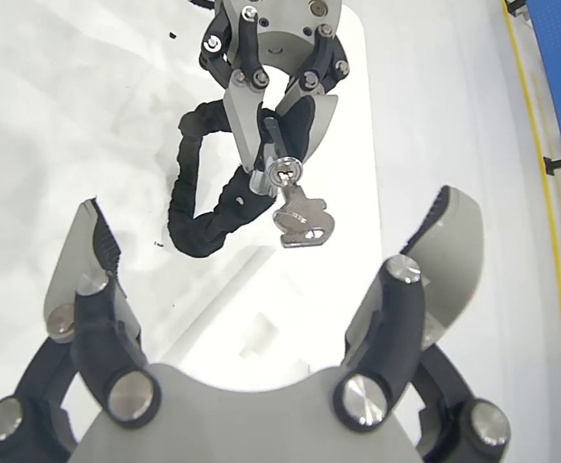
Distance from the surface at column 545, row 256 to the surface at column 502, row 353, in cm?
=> 92.2 cm
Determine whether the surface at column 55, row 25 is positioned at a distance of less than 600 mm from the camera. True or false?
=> true
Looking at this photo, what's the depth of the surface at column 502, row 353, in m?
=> 1.871 m
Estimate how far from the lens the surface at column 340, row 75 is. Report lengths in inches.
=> 7.3 in
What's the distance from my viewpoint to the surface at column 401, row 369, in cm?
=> 7.2 cm
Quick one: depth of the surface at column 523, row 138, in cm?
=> 231.0 cm
